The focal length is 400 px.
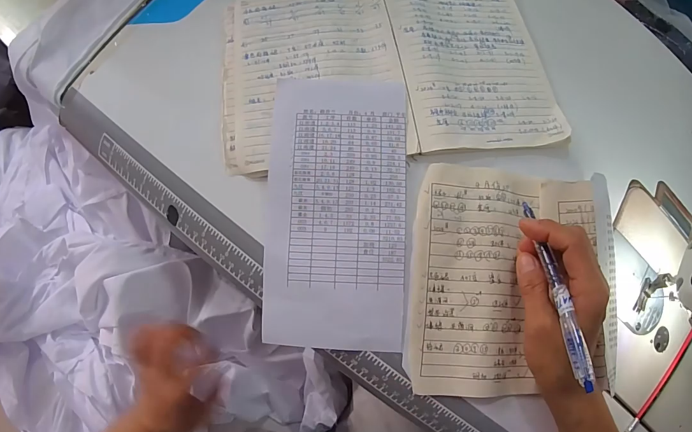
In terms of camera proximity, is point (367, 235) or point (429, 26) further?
point (429, 26)

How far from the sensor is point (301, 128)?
11.60 inches

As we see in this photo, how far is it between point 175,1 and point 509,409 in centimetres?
48.5

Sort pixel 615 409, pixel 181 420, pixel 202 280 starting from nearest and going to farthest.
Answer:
1. pixel 615 409
2. pixel 181 420
3. pixel 202 280

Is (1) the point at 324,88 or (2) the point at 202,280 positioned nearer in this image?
(1) the point at 324,88

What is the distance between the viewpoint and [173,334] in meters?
0.317

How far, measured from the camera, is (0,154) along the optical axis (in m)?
0.587

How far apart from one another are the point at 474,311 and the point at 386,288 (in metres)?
0.067

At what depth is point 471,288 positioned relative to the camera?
0.274 metres

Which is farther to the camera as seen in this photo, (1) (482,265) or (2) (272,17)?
(2) (272,17)

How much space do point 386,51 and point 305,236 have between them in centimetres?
17.0

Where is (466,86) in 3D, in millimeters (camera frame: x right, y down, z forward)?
(102, -109, 308)

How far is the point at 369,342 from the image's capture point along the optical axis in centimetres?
27.2

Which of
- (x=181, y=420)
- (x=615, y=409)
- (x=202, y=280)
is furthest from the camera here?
(x=202, y=280)

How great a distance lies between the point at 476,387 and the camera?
10.00 inches

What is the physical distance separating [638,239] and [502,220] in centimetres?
14.9

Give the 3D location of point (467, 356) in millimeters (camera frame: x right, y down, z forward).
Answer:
(89, 99, 260)

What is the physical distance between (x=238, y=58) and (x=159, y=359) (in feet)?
0.906

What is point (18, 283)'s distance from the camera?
40.2 cm

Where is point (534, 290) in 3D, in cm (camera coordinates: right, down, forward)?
(12.3, 4.6, 23.2)

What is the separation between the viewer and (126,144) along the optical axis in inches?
11.92

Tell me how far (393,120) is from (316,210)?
0.302 ft

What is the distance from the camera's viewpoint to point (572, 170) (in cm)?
30.9
